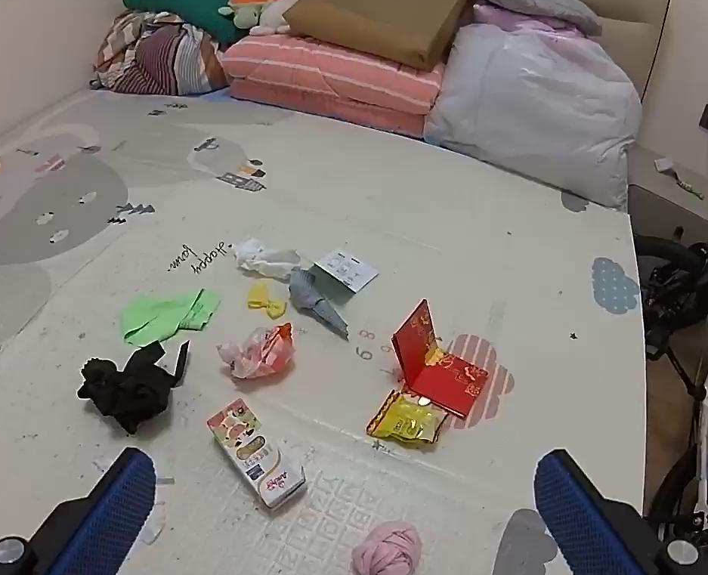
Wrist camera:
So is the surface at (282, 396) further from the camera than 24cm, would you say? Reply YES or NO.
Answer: YES
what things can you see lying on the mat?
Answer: there's a black crumpled bundle, a green cloth, a pink and red crumpled wrapper, a printed carton, a red folded card, a yellow packet, a pink rolled-up cloth, a grey cone-like piece, a small yellow scrap, a white crumpled piece and a folded white card.
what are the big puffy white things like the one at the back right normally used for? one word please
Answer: sleeping
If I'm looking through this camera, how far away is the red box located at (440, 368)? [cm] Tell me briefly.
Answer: In camera coordinates, the red box located at (440, 368) has a depth of 60.7cm.
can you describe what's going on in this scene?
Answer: a bunch of small items, like crumpled scraps, packets and cards, are scattered over a pale printed play mat. folded bedding and pillows are piled up along the back, and part of a bike is visible on the right. two dark blue gripper fingers reach in from the bottom corners.
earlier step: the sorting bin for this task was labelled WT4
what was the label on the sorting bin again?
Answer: the sorting bin was labelled WT4.
